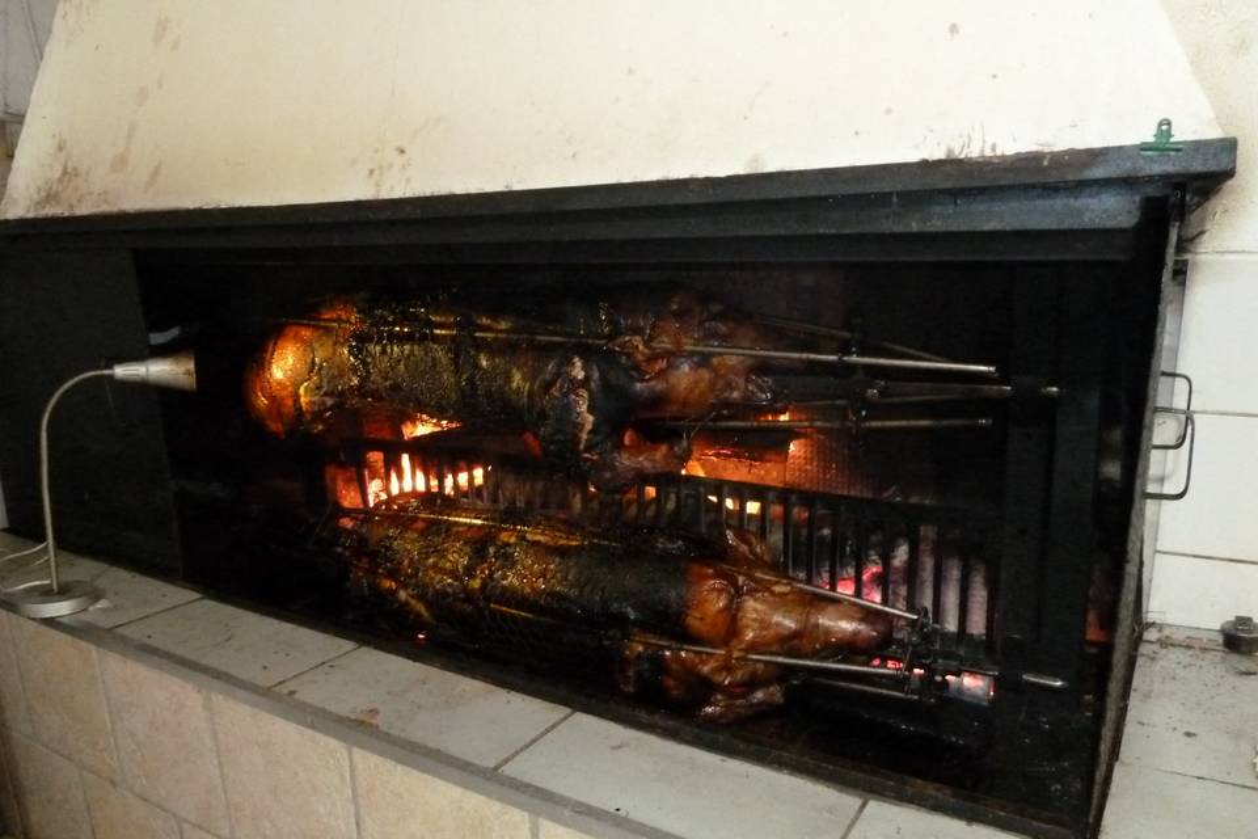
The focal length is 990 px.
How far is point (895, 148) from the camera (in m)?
1.147
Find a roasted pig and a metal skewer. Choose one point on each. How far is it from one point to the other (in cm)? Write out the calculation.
Roasted pig: pixel (611, 598), depth: about 162.1 cm
Metal skewer: pixel (693, 350), depth: about 151.7 cm
Offset across the image: about 42.1 cm
Depth offset = 162.1 - 151.7 = 10.4 cm
Total distance = sqrt(offset across the image^2 + depth offset^2) = sqrt(42.1^2 + 10.4^2) = 43.4 cm
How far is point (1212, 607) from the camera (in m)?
1.567
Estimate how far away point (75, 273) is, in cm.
194.8
